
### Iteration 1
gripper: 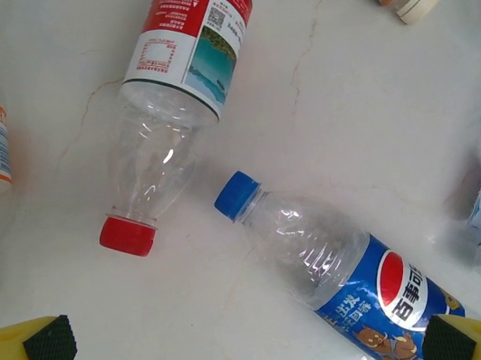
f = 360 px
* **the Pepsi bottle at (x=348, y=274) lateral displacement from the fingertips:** 2.4 in to the right.

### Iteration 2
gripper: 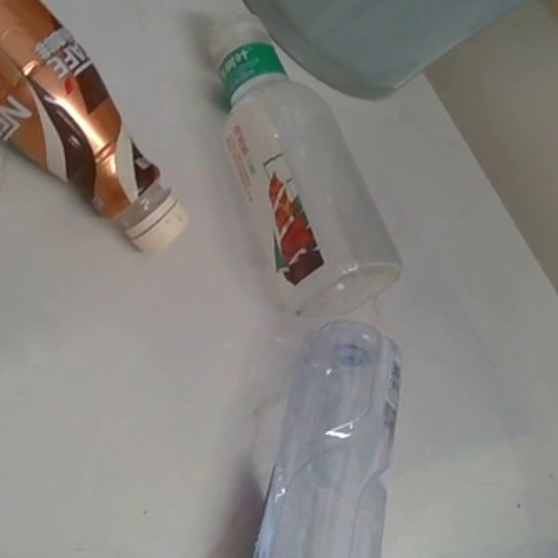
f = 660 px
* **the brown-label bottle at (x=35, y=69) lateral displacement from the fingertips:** 3.6 in to the left.

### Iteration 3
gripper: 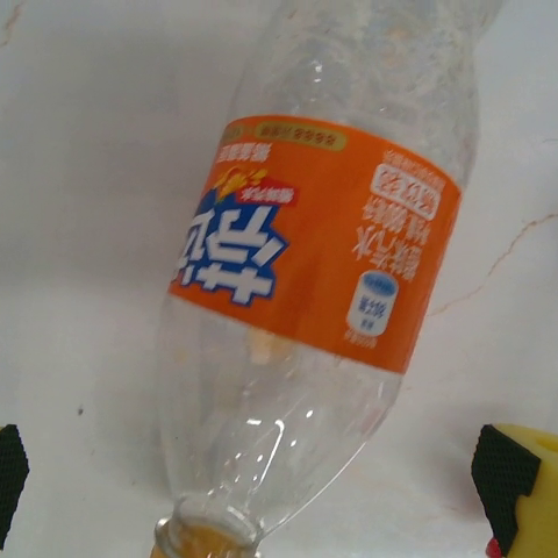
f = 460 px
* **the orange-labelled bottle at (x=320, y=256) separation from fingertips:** 1.7 in.
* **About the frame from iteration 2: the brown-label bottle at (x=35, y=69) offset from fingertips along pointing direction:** 9.1 in.
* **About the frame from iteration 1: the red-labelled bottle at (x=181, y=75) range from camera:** 8.4 in.
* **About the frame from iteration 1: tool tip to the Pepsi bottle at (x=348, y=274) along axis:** 4.1 in.
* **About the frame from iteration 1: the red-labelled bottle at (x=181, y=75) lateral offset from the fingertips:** 1.5 in to the left.
